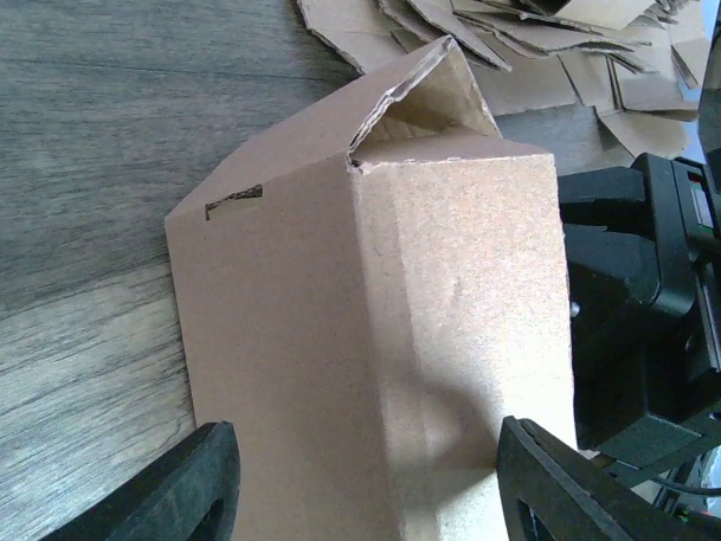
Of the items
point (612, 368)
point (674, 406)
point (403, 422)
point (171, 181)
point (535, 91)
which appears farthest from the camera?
point (535, 91)

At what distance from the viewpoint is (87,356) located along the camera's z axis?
0.463 feet

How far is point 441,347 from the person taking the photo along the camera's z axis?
0.297 feet

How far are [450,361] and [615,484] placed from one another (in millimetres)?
35

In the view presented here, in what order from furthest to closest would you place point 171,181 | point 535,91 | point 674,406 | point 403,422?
point 535,91
point 171,181
point 674,406
point 403,422

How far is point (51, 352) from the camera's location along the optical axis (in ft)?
0.45

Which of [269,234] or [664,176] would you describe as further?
[664,176]

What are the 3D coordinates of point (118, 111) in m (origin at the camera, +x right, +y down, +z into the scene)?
(-0.080, -0.052, 0.153)

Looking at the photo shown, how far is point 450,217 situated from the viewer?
3.61 inches

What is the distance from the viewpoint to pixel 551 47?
25.4cm

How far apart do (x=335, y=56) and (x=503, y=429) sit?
0.18 metres

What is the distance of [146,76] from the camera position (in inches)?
6.28

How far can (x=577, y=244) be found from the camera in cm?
12.9

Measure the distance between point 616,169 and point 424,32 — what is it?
0.12m

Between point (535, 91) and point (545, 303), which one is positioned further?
point (535, 91)

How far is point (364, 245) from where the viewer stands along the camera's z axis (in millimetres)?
85

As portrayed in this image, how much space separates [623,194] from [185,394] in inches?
6.23

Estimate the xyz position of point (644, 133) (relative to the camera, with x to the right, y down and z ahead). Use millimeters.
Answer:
(265, -128, 427)

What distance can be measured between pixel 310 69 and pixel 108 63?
84mm

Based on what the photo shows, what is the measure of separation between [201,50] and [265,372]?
127mm

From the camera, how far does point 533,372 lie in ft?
0.33

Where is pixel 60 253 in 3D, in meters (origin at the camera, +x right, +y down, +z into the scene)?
(-0.090, -0.005, 0.139)

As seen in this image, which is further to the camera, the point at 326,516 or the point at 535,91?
the point at 535,91
